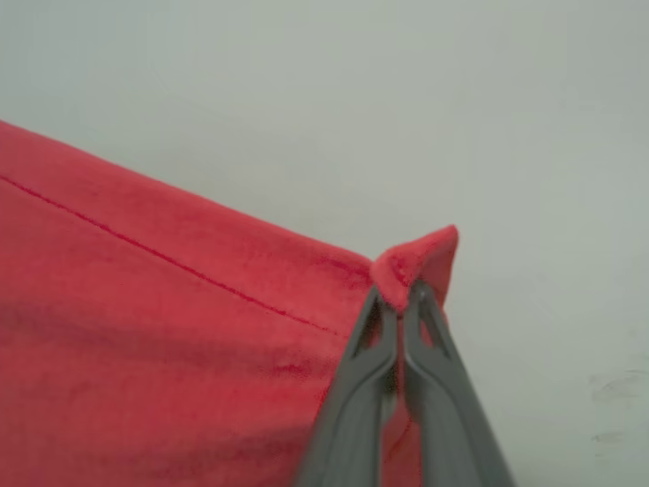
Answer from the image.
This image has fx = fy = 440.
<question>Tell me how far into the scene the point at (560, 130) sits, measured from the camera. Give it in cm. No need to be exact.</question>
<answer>46</answer>
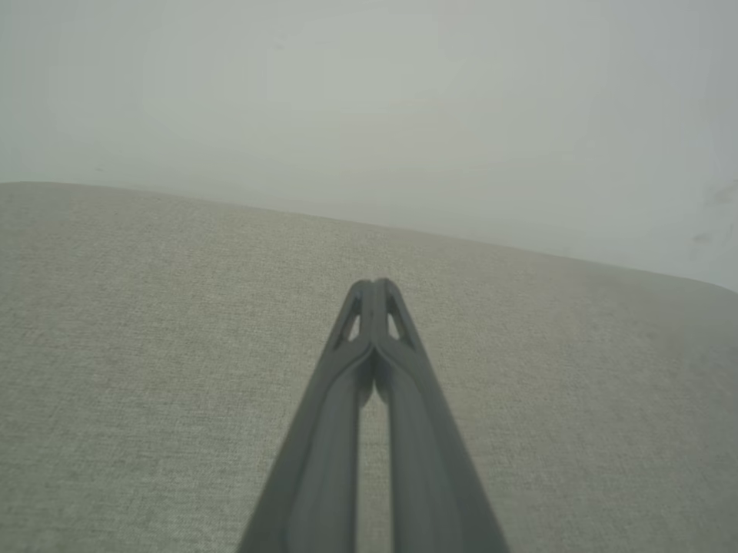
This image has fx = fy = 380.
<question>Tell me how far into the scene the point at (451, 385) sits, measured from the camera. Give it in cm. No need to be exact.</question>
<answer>26</answer>
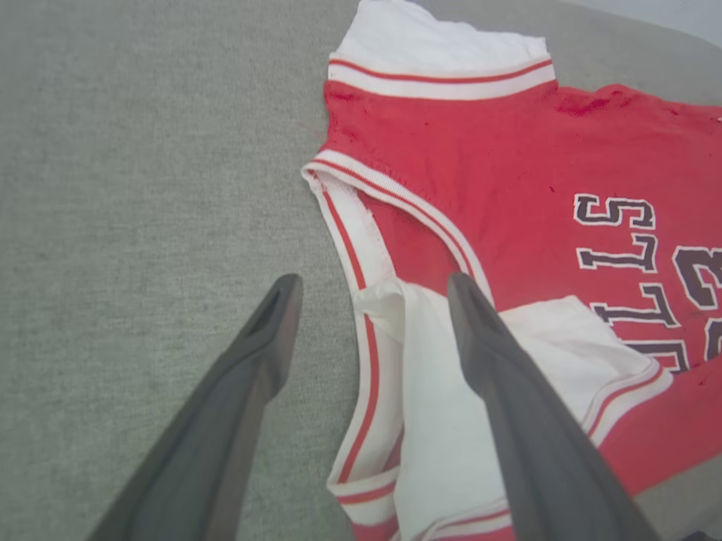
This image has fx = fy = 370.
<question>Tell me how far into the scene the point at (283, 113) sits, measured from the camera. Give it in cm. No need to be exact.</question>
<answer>21</answer>
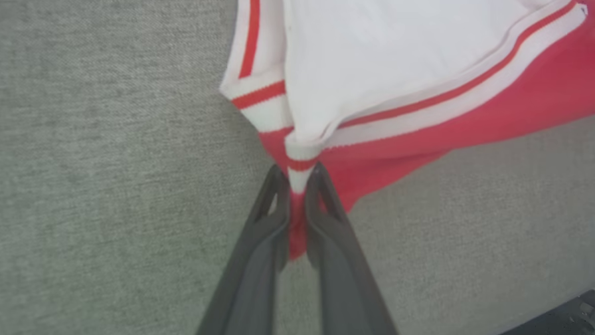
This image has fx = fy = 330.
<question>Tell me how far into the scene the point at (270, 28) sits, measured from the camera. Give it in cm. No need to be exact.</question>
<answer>13</answer>
